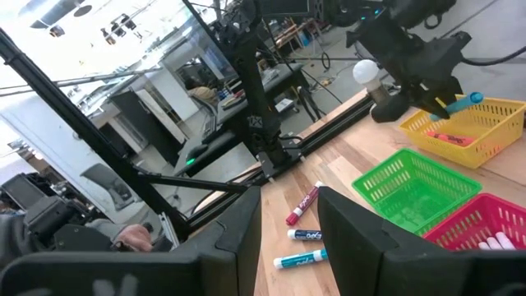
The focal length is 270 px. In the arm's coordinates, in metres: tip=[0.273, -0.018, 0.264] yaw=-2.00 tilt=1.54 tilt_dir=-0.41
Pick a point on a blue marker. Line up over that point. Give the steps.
Blue marker: at (297, 260)
Where the gripper would land: below the picture
Offset right in the picture ≈ -0.109 m
Offset up in the picture ≈ 0.252 m
Picture right, in the arm's axes = (cos(yaw), sin(yaw)) = (cos(-2.00), sin(-2.00)) = (-0.416, -0.909)
Picture up, in the arm's axes = (-sin(yaw), cos(yaw)) = (0.909, -0.416)
Move = offset right × picture right + offset up × picture up = -0.109 × (-0.416, -0.909) + 0.252 × (0.909, -0.416) = (0.274, -0.006) m
Goal = tip + move = (0.273, -0.018) + (0.274, -0.006) = (0.547, -0.024) m
Distance to move = √(0.274² + (-0.006)²) = 0.274 m
Lined up to begin with (within 0.02 m)? 0.274 ≥ 0.02, so no
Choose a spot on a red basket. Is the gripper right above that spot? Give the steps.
Red basket: at (488, 215)
Where the gripper would land: below the picture
Offset right in the picture ≈ 0.151 m
Offset up in the picture ≈ 0.161 m
Picture right, in the arm's axes = (cos(yaw), sin(yaw)) = (cos(-2.00), sin(-2.00)) = (-0.416, -0.909)
Picture up, in the arm's axes = (-sin(yaw), cos(yaw)) = (0.909, -0.416)
Move = offset right × picture right + offset up × picture up = 0.151 × (-0.416, -0.909) + 0.161 × (0.909, -0.416) = (0.084, -0.204) m
Goal = tip + move = (0.273, -0.018) + (0.084, -0.204) = (0.357, -0.222) m
Distance to move = √(0.084² + (-0.204)²) = 0.221 m
Lined up (within 0.02 m)? 0.221 ≥ 0.02, so no
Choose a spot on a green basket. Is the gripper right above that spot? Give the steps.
Green basket: at (415, 190)
Where the gripper would land: below the picture
Offset right in the picture ≈ 0.120 m
Offset up in the picture ≈ 0.287 m
Picture right, in the arm's axes = (cos(yaw), sin(yaw)) = (cos(-2.00), sin(-2.00)) = (-0.416, -0.909)
Picture up, in the arm's axes = (-sin(yaw), cos(yaw)) = (0.909, -0.416)
Move = offset right × picture right + offset up × picture up = 0.120 × (-0.416, -0.909) + 0.287 × (0.909, -0.416) = (0.211, -0.228) m
Goal = tip + move = (0.273, -0.018) + (0.211, -0.228) = (0.484, -0.246) m
Distance to move = √(0.211² + (-0.228)²) = 0.311 m
Lined up (within 0.02 m)? 0.311 ≥ 0.02, so no
